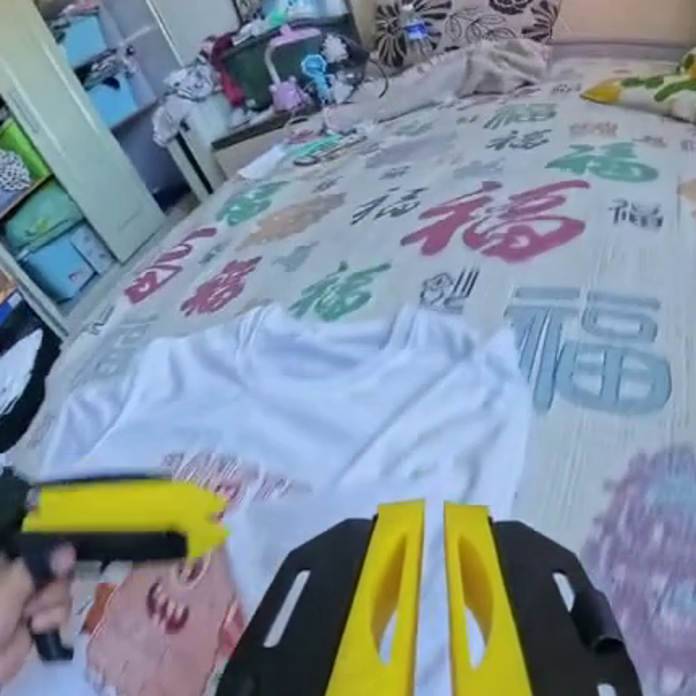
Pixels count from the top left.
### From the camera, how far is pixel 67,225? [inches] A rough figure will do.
Relative to the camera, pixel 67,225 sits at a depth of 98 in.

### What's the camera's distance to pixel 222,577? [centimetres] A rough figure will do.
Pixel 222,577 appears at a camera distance of 31 cm.

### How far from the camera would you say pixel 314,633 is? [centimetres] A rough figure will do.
Relative to the camera, pixel 314,633 sits at a depth of 7 cm.

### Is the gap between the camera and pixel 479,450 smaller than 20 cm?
No

